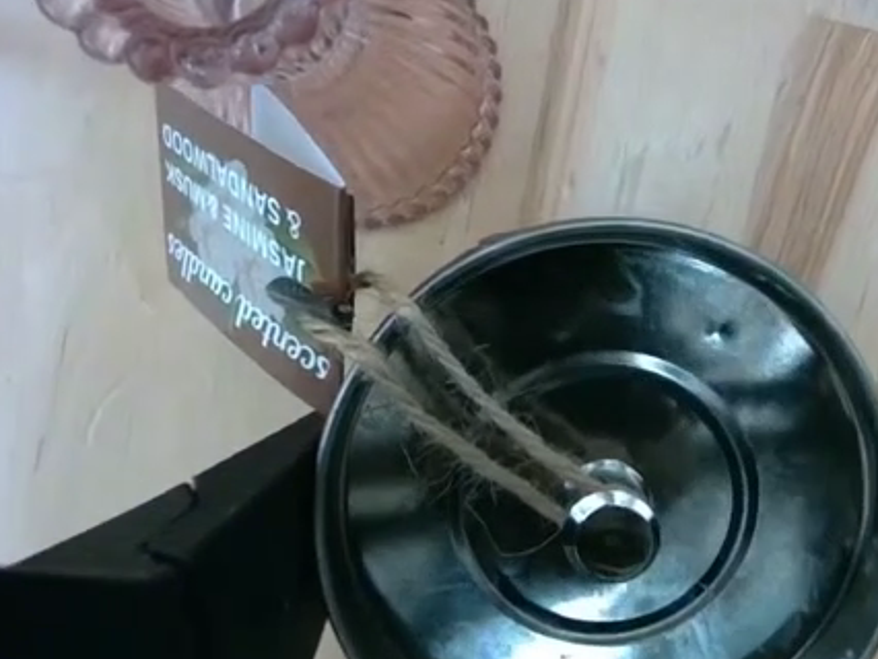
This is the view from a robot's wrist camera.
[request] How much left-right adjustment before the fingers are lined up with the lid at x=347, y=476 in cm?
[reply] 3.3 cm left
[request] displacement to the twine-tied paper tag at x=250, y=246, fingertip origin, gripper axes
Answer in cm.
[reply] 5.2 cm left / 3.1 cm up / 0.2 cm back
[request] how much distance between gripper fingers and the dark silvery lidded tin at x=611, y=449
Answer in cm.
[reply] About 2.4 cm
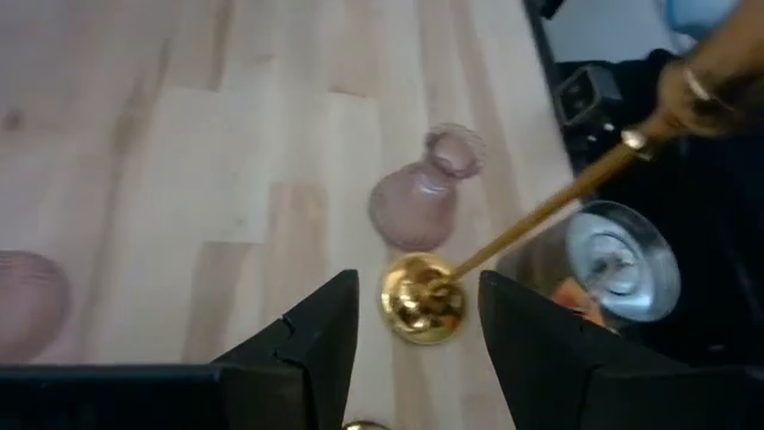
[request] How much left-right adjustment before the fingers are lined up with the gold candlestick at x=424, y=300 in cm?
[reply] 1.9 cm right
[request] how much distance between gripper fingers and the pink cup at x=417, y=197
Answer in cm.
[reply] About 16.7 cm
